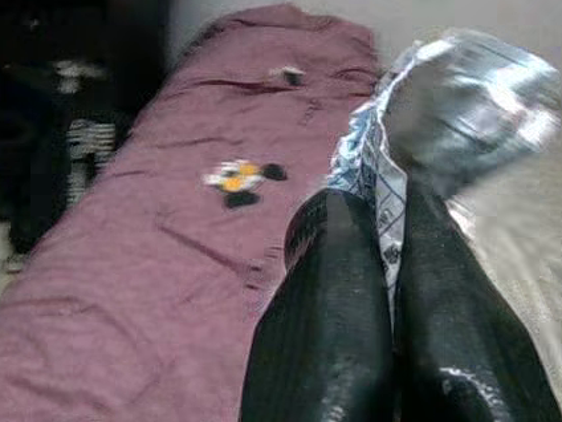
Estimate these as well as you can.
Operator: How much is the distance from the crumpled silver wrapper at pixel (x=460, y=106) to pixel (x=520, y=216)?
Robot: ~859 mm
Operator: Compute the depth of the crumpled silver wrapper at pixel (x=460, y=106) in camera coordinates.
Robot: ~102 mm
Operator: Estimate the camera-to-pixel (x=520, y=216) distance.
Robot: ~879 mm
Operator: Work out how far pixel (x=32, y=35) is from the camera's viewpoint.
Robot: ~1097 mm
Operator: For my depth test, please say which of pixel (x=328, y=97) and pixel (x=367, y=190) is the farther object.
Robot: Pixel (x=328, y=97)
